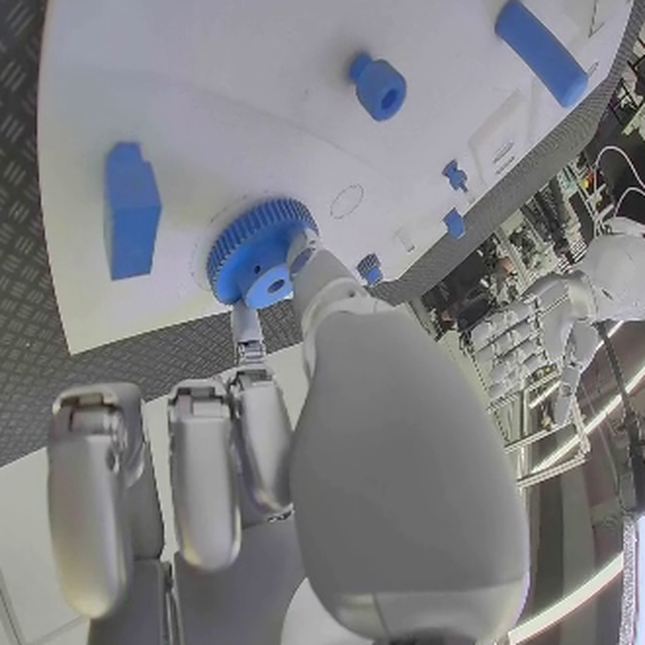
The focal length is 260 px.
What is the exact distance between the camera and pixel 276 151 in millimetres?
96

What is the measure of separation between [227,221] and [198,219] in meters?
0.015

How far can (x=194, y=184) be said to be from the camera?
0.084 metres

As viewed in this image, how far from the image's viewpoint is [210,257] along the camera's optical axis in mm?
118

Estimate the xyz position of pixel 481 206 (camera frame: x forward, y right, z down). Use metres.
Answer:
(0.361, 0.246, -0.150)

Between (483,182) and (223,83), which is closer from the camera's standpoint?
(223,83)

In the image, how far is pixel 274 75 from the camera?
2.72 inches

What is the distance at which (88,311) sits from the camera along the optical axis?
0.299 ft

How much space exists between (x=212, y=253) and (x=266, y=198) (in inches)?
1.28

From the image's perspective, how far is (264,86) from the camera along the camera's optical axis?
0.071 m

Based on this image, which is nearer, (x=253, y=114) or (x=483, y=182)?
(x=253, y=114)

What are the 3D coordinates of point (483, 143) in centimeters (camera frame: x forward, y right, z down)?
(18.0, 13.2, -12.0)

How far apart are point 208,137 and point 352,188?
9.2cm

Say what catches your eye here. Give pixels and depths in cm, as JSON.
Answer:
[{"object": "blue block", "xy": [131, 210], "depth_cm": 4.9}, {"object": "gear", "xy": [257, 249], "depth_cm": 11.6}]

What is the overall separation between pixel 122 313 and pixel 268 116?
10.1 cm

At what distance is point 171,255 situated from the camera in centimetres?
10.4

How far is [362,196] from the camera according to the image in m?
0.162

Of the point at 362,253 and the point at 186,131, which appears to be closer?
the point at 186,131
